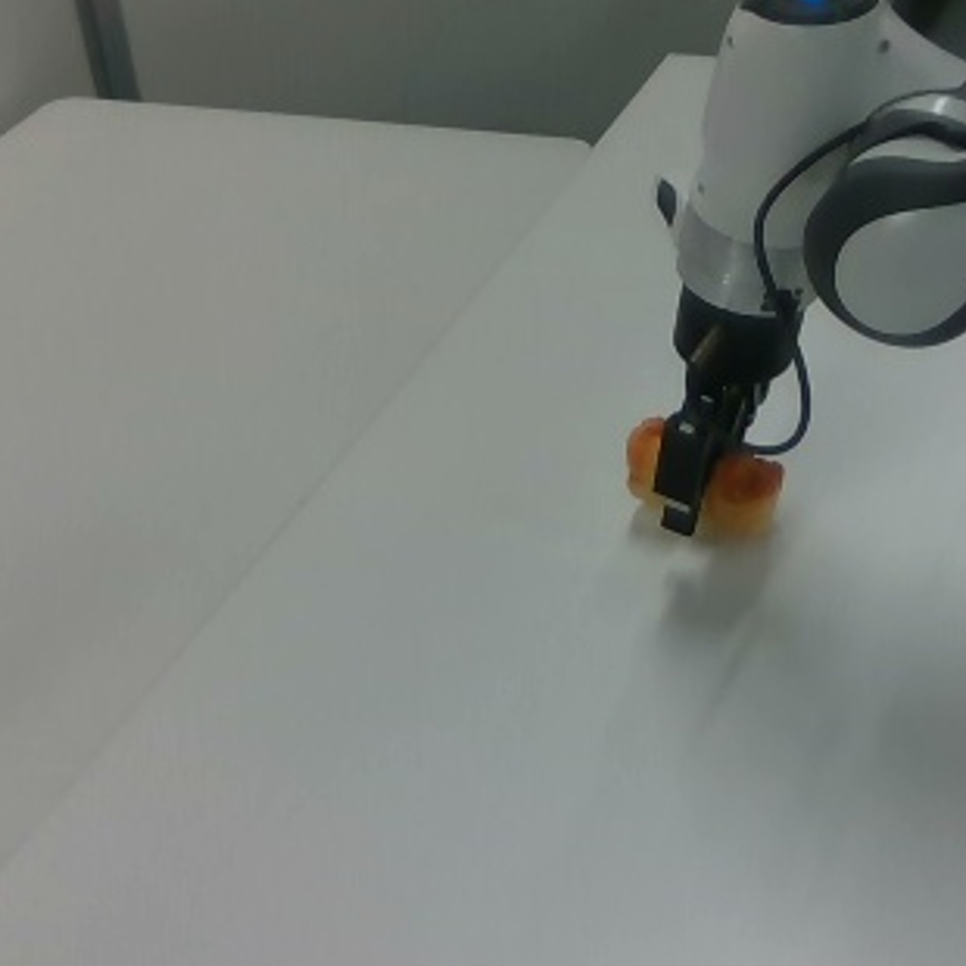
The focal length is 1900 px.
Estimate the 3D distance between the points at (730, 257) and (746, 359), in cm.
7.4
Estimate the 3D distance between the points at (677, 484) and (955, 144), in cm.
28.7
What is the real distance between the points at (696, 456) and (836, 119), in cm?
22.1
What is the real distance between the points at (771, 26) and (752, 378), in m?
0.221
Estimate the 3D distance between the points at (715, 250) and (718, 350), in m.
0.069
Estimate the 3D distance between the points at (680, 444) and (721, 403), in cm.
3.6
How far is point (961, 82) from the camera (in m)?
0.995
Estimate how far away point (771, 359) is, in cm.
111.6
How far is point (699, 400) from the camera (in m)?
1.138
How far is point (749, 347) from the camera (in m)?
1.105
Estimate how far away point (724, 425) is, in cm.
115.7
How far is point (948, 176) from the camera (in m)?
0.916
